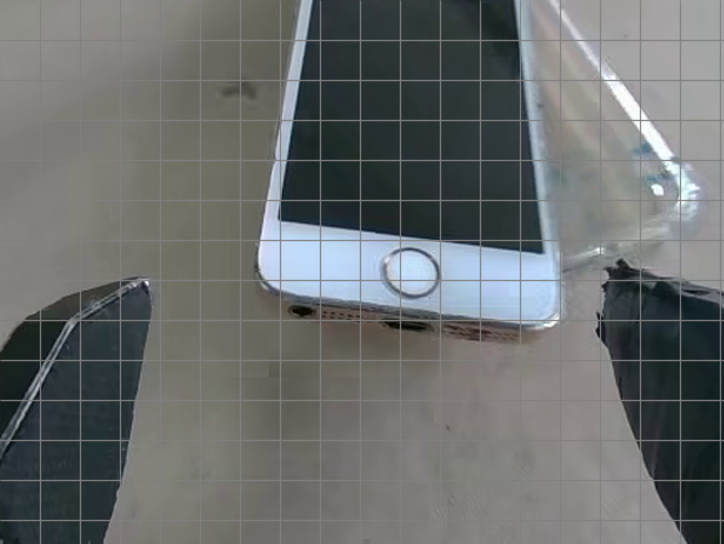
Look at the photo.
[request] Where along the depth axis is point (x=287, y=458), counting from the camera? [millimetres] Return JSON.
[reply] {"estimate_mm": 117}
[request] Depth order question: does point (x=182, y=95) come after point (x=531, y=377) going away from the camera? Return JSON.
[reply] {"estimate": true}
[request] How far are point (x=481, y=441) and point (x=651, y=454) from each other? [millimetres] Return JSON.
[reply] {"estimate_mm": 38}
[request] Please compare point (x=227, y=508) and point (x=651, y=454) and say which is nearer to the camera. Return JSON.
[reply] {"estimate": "point (x=651, y=454)"}
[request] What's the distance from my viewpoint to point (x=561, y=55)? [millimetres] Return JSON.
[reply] {"estimate_mm": 167}
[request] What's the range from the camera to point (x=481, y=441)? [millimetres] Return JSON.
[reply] {"estimate_mm": 123}
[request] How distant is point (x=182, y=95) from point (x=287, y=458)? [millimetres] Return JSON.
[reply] {"estimate_mm": 87}
